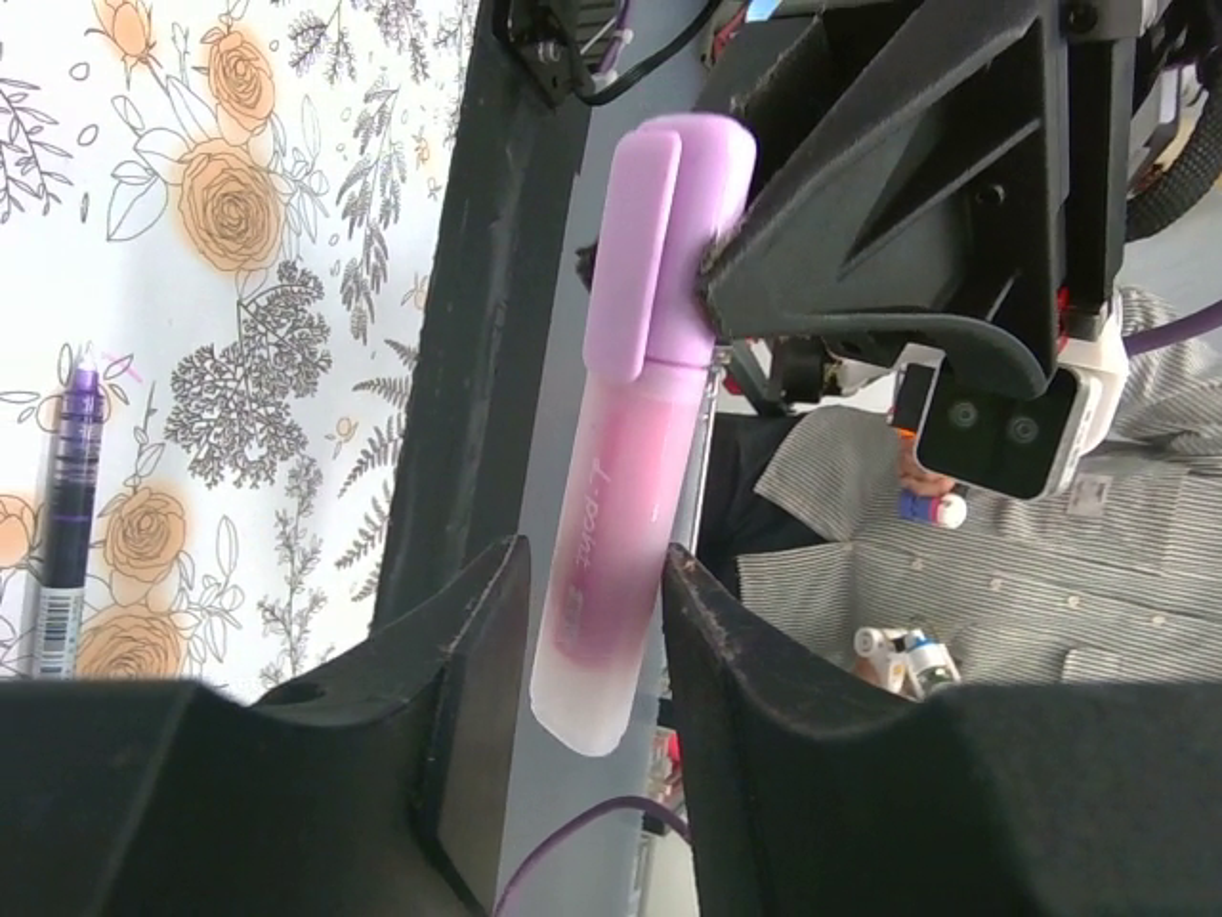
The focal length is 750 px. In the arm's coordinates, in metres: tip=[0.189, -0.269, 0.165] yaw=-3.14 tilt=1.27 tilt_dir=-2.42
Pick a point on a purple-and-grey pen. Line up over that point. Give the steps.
Purple-and-grey pen: pixel (79, 438)
Spot straight below the gripper: (89, 486)
Error right in the image ≈ -0.005 m
Error up in the image ≈ 0.015 m
Image right, in the arm's axes = (cos(yaw), sin(yaw)) = (cos(-3.14), sin(-3.14)) = (-1.000, -0.002)
Image up, in the arm's axes = (-sin(yaw), cos(yaw)) = (0.002, -1.000)
Move = error right × image right + error up × image up = -0.005 × (-1.000, -0.002) + 0.015 × (0.002, -1.000) = (0.005, -0.015) m
Goal = tip + move = (0.189, -0.269) + (0.005, -0.015) = (0.194, -0.284) m
Distance to move = √(0.005² + (-0.015)²) = 0.016 m
Lined up before moving (within 0.02 m)? 0.016 < 0.02, so yes
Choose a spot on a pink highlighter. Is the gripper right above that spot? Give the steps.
Pink highlighter: pixel (680, 170)
Spot straight below the gripper: (89, 486)
Error right in the image ≈ -0.009 m, ignoring height (the point only appears right of the landing spot because of the viewpoint)
Error up in the image ≈ 0.070 m
Image right, in the arm's axes = (cos(yaw), sin(yaw)) = (cos(-3.14), sin(-3.14)) = (-1.000, -0.002)
Image up, in the arm's axes = (-sin(yaw), cos(yaw)) = (0.002, -1.000)
Move = error right × image right + error up × image up = -0.009 × (-1.000, -0.002) + 0.070 × (0.002, -1.000) = (0.009, -0.070) m
Goal = tip + move = (0.189, -0.269) + (0.009, -0.070) = (0.198, -0.339) m
Distance to move = √(0.009² + (-0.070)²) = 0.071 m
Lined up (within 0.02 m)? 0.071 ≥ 0.02, so no
